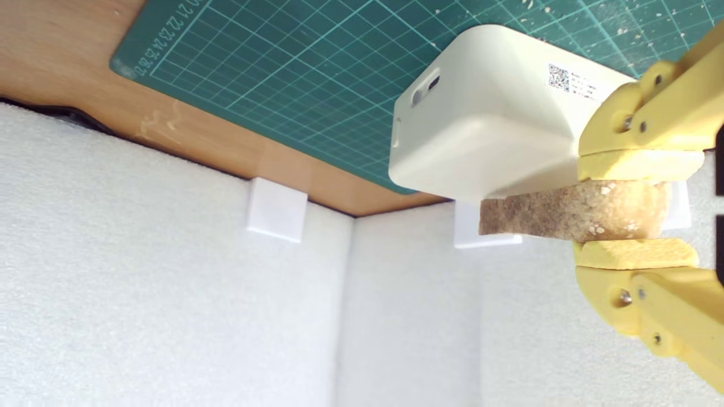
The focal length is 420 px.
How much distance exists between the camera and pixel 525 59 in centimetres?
22.9

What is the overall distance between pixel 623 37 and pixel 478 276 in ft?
0.906

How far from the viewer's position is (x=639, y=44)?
0.229m

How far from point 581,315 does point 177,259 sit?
0.395 m

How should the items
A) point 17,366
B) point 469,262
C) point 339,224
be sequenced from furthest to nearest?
point 339,224 → point 469,262 → point 17,366

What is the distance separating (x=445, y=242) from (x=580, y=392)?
0.196 m

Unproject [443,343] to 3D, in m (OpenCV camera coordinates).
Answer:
(0.101, 0.142, 0.461)

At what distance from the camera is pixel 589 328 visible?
35.8 cm

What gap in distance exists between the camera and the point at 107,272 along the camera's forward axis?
410mm

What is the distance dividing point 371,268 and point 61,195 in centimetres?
35.7

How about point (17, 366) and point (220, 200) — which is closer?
point (17, 366)

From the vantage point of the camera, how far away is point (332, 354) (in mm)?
570

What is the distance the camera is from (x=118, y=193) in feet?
1.392

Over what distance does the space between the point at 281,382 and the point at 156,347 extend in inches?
6.24

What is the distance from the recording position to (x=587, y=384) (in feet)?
1.148

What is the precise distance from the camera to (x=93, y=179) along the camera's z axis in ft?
1.349

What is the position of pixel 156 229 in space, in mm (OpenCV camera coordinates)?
(-202, 18, 443)

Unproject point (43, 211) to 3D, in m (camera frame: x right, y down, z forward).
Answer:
(-0.277, -0.001, 0.383)

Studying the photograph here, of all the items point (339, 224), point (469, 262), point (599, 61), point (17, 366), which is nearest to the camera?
point (599, 61)

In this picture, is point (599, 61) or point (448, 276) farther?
point (448, 276)

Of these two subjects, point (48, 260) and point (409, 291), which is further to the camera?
point (409, 291)

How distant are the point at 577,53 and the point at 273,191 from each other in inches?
14.47

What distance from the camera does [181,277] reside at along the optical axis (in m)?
0.454
